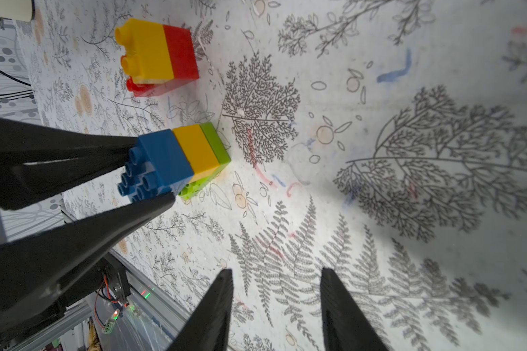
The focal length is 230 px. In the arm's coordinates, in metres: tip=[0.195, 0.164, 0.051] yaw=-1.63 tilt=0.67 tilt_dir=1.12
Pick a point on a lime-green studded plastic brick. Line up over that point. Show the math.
Lime-green studded plastic brick: at (219, 146)
Going straight down, the gripper lands at: (321, 233)
Error right in the image ≈ -0.075 m
Error up in the image ≈ 0.039 m
Image right, in the arm's axes = (cos(yaw), sin(yaw)) = (cos(-1.63), sin(-1.63)) = (-0.059, -0.998)
Image up, in the arm's axes = (-sin(yaw), cos(yaw)) = (0.998, -0.059)
Move = error right · image right + error up · image up = -0.075 · (-0.059, -0.998) + 0.039 · (0.998, -0.059) = (0.043, 0.073) m
Goal = tip + move = (0.195, 0.164) + (0.043, 0.073) = (0.238, 0.237) m
Distance to move = √(0.043² + 0.073²) = 0.085 m
Lined up before moving (within 0.02 m)? 0.085 ≥ 0.02, so no
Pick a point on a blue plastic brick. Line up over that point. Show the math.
Blue plastic brick: at (158, 172)
Going straight down, the gripper lands at: (321, 233)
Error right in the image ≈ -0.074 m
Error up in the image ≈ 0.033 m
Image right, in the arm's axes = (cos(yaw), sin(yaw)) = (cos(-1.63), sin(-1.63)) = (-0.059, -0.998)
Image up, in the arm's axes = (-sin(yaw), cos(yaw)) = (0.998, -0.059)
Move = error right · image right + error up · image up = -0.074 · (-0.059, -0.998) + 0.033 · (0.998, -0.059) = (0.037, 0.072) m
Goal = tip + move = (0.195, 0.164) + (0.037, 0.072) = (0.232, 0.236) m
Distance to move = √(0.037² + 0.072²) = 0.081 m
Lined up before moving (within 0.02 m)? 0.081 ≥ 0.02, so no
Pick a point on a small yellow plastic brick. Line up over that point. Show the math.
Small yellow plastic brick: at (140, 35)
Going straight down, the gripper lands at: (321, 233)
Error right in the image ≈ -0.101 m
Error up in the image ≈ 0.102 m
Image right, in the arm's axes = (cos(yaw), sin(yaw)) = (cos(-1.63), sin(-1.63)) = (-0.059, -0.998)
Image up, in the arm's axes = (-sin(yaw), cos(yaw)) = (0.998, -0.059)
Move = error right · image right + error up · image up = -0.101 · (-0.059, -0.998) + 0.102 · (0.998, -0.059) = (0.108, 0.095) m
Goal = tip + move = (0.195, 0.164) + (0.108, 0.095) = (0.303, 0.259) m
Distance to move = √(0.108² + 0.095²) = 0.144 m
Lined up before moving (within 0.02 m)? 0.144 ≥ 0.02, so no
